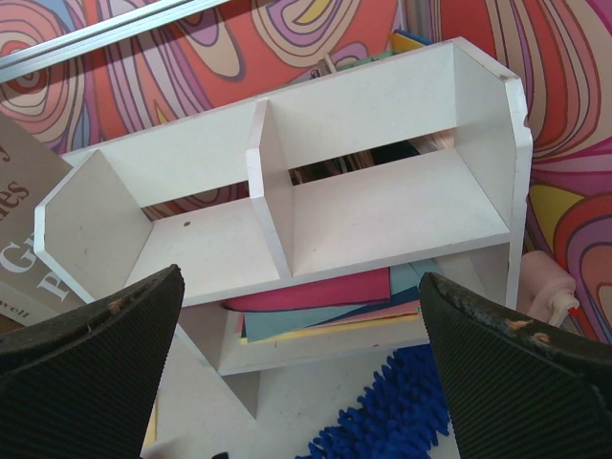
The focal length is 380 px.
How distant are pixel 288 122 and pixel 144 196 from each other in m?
0.192

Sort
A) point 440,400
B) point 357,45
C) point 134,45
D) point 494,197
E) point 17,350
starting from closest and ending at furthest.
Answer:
point 17,350
point 494,197
point 440,400
point 134,45
point 357,45

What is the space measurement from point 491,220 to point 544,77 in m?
0.197

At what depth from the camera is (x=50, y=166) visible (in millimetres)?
389

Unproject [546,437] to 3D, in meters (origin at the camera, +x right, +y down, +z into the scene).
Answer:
(0.047, 0.040, 0.073)

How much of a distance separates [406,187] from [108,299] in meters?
0.326

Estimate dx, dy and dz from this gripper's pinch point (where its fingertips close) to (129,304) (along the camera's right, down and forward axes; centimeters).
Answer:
(-4.7, 0.2, -4.4)

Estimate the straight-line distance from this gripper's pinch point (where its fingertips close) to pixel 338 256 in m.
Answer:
0.191

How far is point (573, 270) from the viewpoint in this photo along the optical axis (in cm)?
46.1

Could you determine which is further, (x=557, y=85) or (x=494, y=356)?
(x=557, y=85)

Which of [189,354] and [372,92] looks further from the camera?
[189,354]

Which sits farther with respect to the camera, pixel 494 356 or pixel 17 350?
pixel 494 356

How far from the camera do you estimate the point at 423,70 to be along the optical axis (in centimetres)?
35.2

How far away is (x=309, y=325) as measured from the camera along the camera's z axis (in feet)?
1.426

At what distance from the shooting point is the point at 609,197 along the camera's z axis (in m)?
0.371

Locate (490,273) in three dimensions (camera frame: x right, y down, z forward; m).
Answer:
(0.190, 0.040, 0.387)

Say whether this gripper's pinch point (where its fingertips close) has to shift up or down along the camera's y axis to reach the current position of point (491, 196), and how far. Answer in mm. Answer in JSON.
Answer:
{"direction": "up", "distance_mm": 50}

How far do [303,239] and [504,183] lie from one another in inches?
7.05

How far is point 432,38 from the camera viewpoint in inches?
23.94

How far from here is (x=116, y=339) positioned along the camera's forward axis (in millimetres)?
97

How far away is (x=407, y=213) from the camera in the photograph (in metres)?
0.355

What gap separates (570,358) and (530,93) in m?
0.453

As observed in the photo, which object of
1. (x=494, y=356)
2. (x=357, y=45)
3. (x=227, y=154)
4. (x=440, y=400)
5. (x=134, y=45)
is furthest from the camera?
(x=357, y=45)

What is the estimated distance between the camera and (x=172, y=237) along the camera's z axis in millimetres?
436

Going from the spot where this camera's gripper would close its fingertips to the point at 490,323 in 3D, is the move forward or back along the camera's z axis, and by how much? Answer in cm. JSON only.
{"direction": "back", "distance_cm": 5.4}

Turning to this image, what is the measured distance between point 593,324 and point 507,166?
324mm

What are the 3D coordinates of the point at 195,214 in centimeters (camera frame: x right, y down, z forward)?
(-13.3, -2.3, 45.9)
